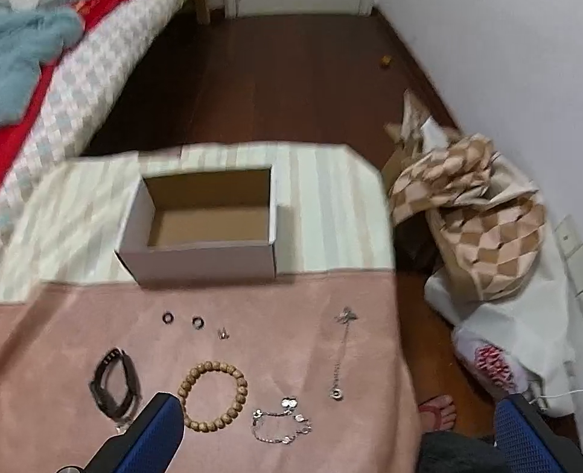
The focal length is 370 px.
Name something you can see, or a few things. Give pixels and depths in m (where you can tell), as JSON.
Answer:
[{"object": "black band", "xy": [115, 384]}, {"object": "thin chain necklace", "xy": [343, 351]}, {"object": "small stud", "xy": [222, 333], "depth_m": 0.395}, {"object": "silver bracelet", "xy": [282, 422]}, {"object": "pink cloth", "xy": [233, 472], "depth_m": 0.309}, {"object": "wooden bead bracelet", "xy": [215, 394]}]

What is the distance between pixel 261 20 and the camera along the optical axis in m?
2.04

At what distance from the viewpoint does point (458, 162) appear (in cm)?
75.8

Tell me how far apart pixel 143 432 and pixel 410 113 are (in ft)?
3.43

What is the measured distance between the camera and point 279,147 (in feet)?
1.90

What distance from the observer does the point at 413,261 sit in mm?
919

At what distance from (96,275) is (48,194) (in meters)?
0.22

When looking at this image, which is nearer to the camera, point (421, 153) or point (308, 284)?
point (308, 284)

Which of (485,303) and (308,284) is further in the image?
(485,303)

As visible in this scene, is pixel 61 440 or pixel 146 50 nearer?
pixel 61 440

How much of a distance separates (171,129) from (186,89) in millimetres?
304

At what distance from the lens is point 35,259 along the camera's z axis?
461 mm

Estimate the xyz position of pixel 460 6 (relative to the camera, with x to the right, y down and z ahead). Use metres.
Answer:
(0.575, -0.879, 1.079)

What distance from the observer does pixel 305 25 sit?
1987mm

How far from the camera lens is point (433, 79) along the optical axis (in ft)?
4.69

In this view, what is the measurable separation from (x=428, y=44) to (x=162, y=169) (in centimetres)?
139.5

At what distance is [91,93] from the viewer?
2.444 feet

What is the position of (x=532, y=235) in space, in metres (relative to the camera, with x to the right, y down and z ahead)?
(0.513, -0.017, 0.680)
